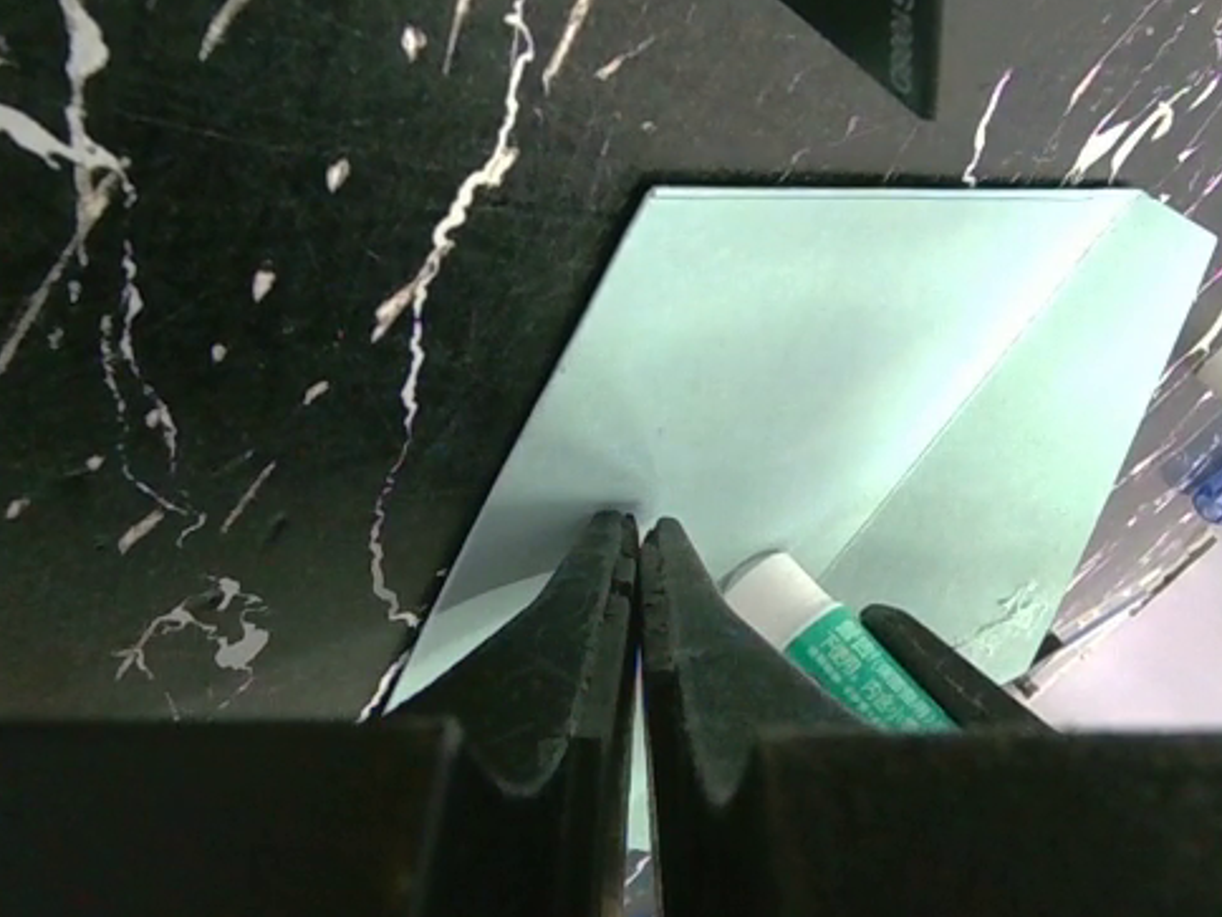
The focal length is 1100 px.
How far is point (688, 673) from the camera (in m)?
0.09
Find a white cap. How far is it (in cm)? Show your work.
Pixel: (776, 597)
Edges: (745, 566), (804, 625)
Size in the image = √((804 − 745)² + (625 − 566)²) = 83 px
True size ≈ 1.4 cm
Distance from the camera = focal length × true size / size in the image = 1100 × 1.4 / 83 = 18.6 cm
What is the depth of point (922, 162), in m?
0.13
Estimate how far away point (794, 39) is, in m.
0.10
